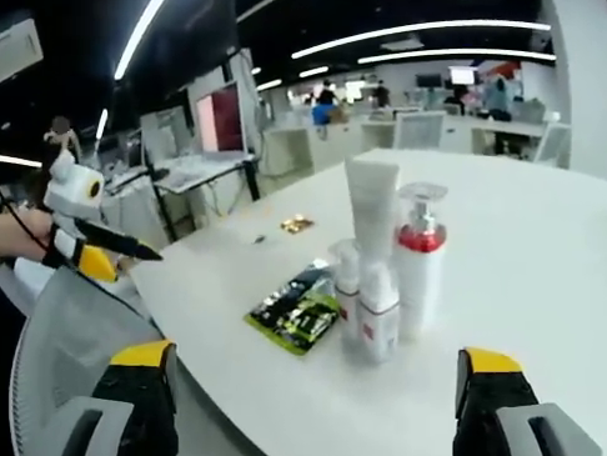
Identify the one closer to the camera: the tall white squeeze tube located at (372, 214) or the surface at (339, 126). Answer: the tall white squeeze tube located at (372, 214)
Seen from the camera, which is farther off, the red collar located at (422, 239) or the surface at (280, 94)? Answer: the surface at (280, 94)
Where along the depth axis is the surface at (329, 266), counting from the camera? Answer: 40.5 centimetres
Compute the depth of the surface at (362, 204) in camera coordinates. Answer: 23.5 centimetres
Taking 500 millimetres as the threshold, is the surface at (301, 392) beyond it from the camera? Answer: no
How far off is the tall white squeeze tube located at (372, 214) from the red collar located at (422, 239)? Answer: 5.1 centimetres
